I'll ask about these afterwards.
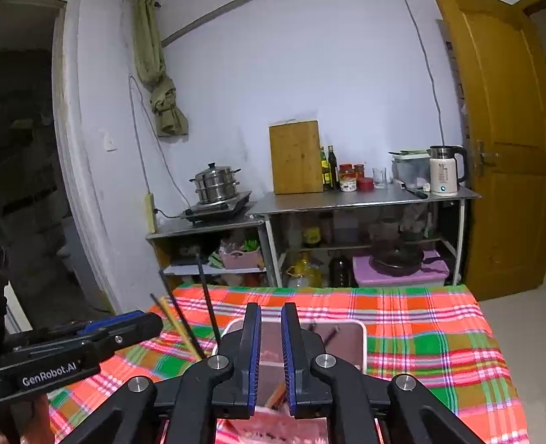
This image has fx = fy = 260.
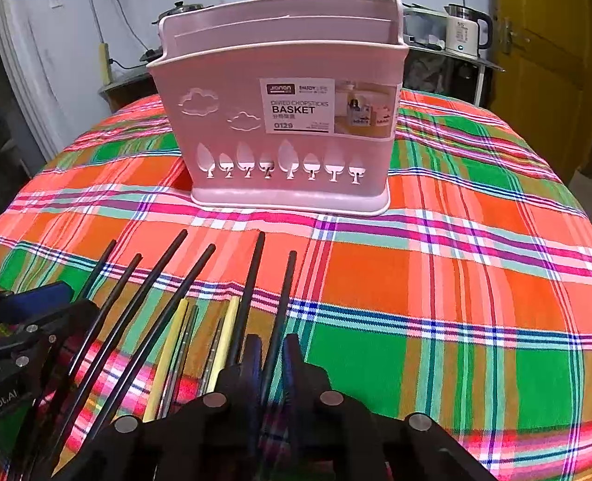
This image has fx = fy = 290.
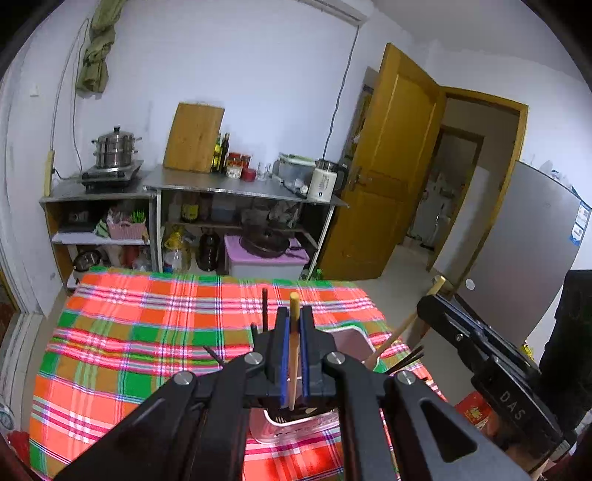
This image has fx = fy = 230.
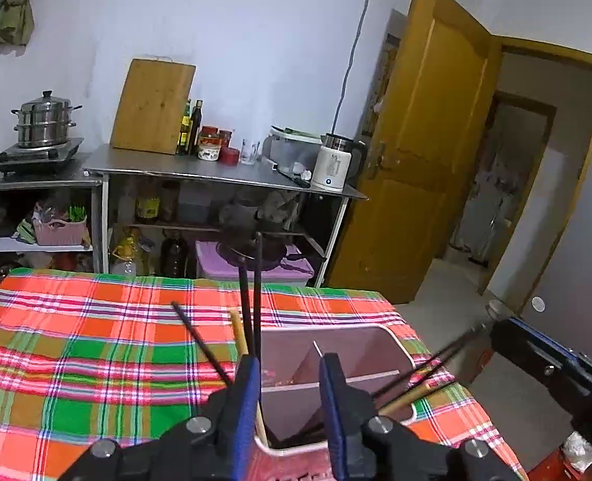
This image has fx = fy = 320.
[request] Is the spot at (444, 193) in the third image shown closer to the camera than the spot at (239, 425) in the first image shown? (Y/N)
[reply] N
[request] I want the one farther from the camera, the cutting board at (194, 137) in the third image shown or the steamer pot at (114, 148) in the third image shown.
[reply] cutting board
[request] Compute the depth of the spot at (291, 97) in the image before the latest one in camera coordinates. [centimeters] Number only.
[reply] 131.0
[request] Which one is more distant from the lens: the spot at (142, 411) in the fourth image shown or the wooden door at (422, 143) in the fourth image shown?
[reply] wooden door at (422, 143) in the fourth image shown
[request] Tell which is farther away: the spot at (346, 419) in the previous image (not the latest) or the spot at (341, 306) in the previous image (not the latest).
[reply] spot at (341, 306) in the previous image (not the latest)
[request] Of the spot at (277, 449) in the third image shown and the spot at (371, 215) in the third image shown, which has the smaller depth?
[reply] spot at (277, 449) in the third image shown
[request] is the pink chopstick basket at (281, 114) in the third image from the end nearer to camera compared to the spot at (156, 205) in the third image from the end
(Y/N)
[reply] Y
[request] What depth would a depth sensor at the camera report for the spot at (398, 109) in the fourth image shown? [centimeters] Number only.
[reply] 142.3
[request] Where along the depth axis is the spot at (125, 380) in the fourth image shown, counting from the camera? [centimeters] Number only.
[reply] 29.7
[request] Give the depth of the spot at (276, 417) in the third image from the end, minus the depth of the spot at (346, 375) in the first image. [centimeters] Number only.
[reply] 3.5
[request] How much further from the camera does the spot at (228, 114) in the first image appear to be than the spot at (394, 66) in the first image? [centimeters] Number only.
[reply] 33.2
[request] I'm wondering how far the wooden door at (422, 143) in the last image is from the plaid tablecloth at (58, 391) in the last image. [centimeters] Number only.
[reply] 176.1
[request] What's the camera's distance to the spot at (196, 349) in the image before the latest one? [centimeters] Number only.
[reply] 33.4
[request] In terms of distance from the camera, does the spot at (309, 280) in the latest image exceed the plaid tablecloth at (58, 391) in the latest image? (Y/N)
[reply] Y
